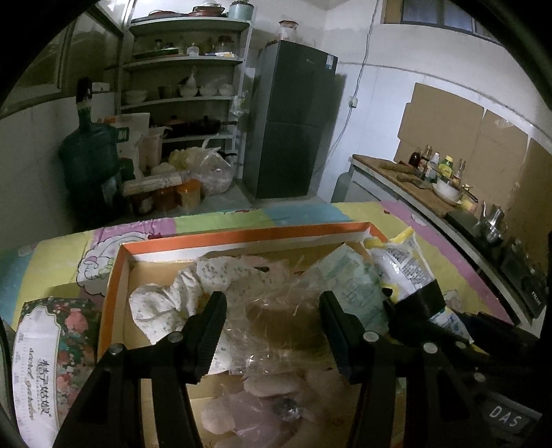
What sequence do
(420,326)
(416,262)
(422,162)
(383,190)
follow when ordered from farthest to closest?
(422,162) > (383,190) > (416,262) > (420,326)

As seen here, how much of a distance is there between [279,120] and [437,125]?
1.201m

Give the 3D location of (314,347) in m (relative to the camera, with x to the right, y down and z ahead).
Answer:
(0.022, 0.059, 0.106)

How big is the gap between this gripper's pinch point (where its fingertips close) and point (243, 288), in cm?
2.5

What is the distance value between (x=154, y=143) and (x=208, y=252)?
1.115 m

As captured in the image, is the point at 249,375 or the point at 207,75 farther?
the point at 207,75

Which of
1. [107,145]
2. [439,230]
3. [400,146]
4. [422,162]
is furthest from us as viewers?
[400,146]

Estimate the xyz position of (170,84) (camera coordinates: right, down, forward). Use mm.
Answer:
(-878, -1323, 1264)

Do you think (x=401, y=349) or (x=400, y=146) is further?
(x=400, y=146)

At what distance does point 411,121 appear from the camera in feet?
3.452

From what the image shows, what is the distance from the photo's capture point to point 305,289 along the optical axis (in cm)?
12.3

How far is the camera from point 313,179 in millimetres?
2135

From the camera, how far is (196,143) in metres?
1.567

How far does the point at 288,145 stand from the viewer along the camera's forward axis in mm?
1725

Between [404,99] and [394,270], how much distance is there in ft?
5.363

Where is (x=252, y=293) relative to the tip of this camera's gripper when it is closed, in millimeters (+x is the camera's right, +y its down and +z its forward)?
(-14, 0, 6)

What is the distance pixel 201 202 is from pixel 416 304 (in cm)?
86.3

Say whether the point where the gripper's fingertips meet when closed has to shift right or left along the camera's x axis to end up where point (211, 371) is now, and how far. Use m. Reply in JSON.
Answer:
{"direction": "left", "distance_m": 0.041}

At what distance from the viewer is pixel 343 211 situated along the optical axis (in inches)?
13.62

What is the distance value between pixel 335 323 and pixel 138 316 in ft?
0.414

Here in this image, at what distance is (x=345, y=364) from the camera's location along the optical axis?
71 mm

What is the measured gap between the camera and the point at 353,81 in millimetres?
1385

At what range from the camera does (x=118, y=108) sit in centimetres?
100.5

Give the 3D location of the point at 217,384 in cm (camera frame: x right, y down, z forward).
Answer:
(-3.9, 9.9, 11.7)

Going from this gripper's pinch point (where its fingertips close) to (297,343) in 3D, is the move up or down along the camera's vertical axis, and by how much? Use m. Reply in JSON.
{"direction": "down", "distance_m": 0.022}

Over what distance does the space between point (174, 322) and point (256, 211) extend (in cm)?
20.8

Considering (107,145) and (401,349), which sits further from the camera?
(107,145)
